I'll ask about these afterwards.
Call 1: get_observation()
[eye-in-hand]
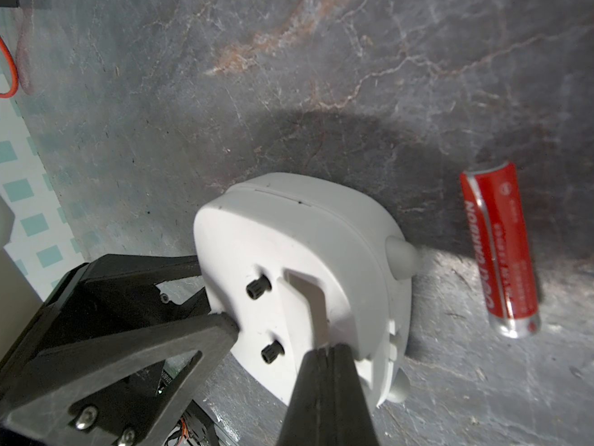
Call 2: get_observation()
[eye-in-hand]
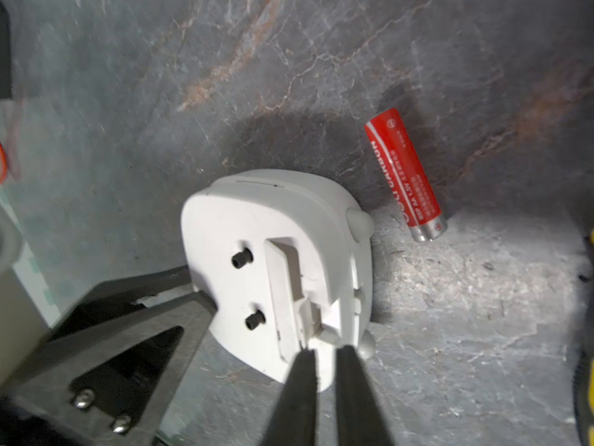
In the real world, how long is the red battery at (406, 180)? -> 0.047 m
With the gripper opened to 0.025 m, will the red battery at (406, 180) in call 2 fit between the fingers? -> Yep
